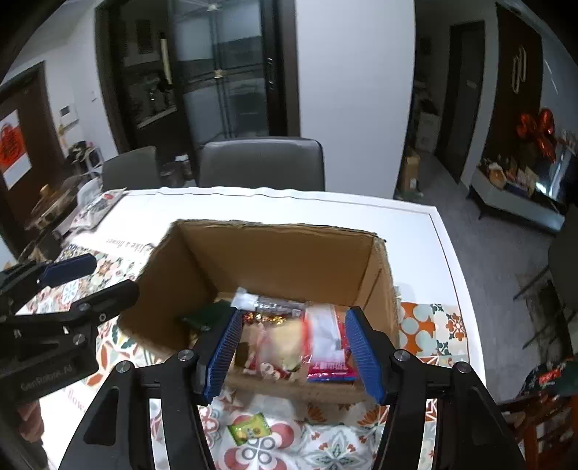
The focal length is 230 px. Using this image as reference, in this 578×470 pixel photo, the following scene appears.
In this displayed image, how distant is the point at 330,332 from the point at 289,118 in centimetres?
118.8

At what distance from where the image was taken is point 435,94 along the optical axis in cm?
234.2

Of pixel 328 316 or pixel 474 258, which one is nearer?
pixel 328 316

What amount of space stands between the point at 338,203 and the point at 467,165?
239.1 cm

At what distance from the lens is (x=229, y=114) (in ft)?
4.271

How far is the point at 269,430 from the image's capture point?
7.58 inches

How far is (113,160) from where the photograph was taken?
2.396ft

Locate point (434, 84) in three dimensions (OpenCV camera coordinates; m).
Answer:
(2.124, -2.297, 2.288)

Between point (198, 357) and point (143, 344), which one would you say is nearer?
point (198, 357)

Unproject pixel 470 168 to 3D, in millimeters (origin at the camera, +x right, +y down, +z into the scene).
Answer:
(1955, -772, 1791)

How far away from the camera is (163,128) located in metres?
1.935

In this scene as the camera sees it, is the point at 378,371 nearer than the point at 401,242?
Yes

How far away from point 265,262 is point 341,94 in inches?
43.71

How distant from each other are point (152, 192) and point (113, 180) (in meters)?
0.334

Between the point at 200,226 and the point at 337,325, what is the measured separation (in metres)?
0.213

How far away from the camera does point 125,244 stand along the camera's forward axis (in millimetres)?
466

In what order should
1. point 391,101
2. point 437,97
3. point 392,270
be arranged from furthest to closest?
1. point 437,97
2. point 391,101
3. point 392,270

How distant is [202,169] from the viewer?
645 millimetres

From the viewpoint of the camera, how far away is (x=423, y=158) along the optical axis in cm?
258.1

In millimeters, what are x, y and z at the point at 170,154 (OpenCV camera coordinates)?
(-1297, -898, 2133)

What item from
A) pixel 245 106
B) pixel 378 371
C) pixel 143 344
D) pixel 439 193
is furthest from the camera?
pixel 439 193

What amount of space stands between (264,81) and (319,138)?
1.600ft

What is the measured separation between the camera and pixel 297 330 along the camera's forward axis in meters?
0.285
